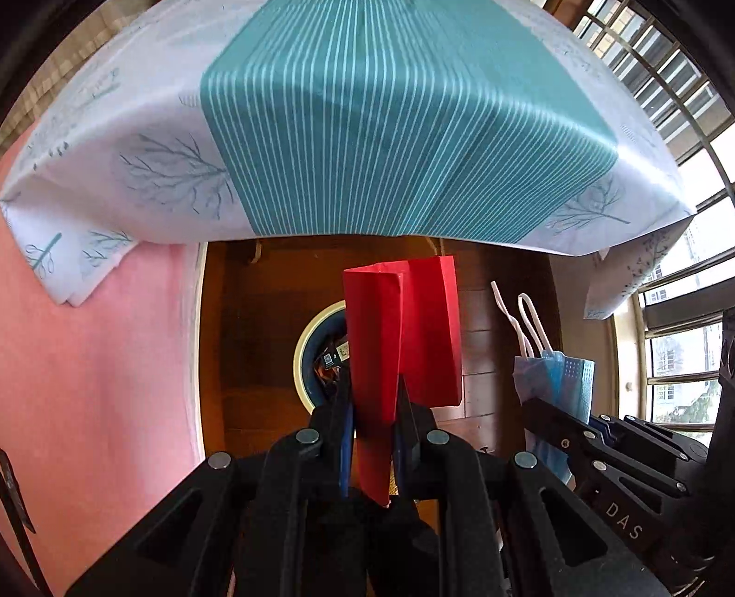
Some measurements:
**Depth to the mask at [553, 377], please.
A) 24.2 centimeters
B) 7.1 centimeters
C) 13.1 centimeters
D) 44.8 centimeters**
C

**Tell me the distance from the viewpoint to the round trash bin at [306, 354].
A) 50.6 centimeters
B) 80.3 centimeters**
A

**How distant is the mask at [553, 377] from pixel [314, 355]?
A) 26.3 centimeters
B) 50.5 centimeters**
B

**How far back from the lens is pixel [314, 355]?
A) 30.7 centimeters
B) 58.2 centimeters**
B

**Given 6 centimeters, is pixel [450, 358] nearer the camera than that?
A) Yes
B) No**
B

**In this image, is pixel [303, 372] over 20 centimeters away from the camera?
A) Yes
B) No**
A

